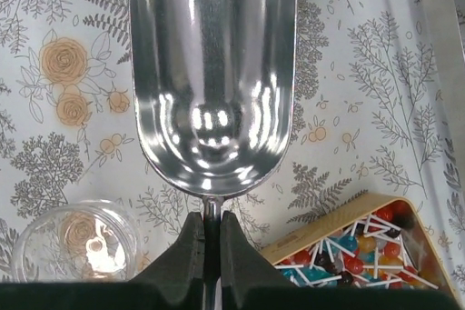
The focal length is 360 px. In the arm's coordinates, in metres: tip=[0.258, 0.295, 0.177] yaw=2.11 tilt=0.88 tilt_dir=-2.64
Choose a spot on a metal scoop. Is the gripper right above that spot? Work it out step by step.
Metal scoop: at (212, 41)
Going straight down, the gripper lands at: (207, 198)
Error right in the picture: about -0.002 m
Error up in the picture: about 0.069 m
Picture right, in the arm's axes = (cos(yaw), sin(yaw)) = (cos(2.11), sin(2.11)) = (-0.513, 0.858)
Picture up, in the arm's axes = (-sin(yaw), cos(yaw)) = (-0.858, -0.513)
Move = error right * picture right + error up * picture up = -0.002 * (-0.513, 0.858) + 0.069 * (-0.858, -0.513) = (-0.058, -0.037) m
Goal = tip + move = (0.258, 0.295) + (-0.058, -0.037) = (0.200, 0.258) m
Distance to move = sqrt((-0.058)^2 + (-0.037)^2) = 0.069 m
Lined up (within 0.02 m)? 0.069 >= 0.02, so no
